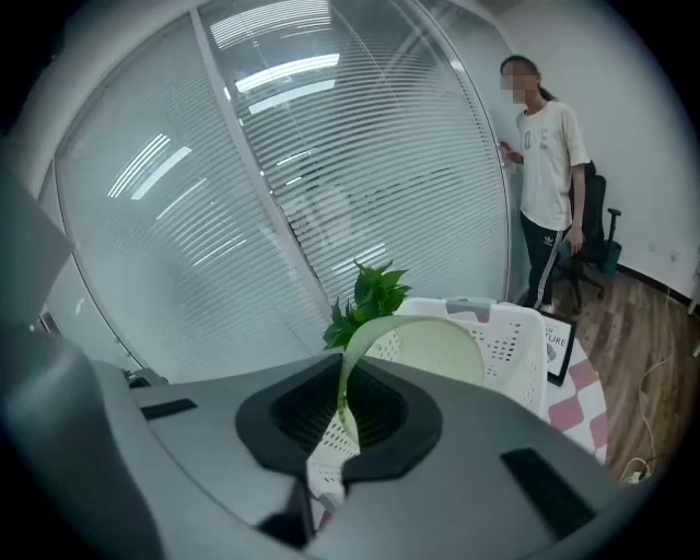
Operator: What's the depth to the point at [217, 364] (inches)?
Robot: 22.8 in.
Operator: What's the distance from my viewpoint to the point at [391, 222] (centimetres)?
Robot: 55.7 cm.
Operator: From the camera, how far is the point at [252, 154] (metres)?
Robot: 0.373 m.
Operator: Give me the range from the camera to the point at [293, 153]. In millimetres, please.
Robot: 409 mm.
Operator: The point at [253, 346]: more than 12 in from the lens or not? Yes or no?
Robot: Yes.
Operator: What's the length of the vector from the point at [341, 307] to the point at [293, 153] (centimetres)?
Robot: 53.7 cm.
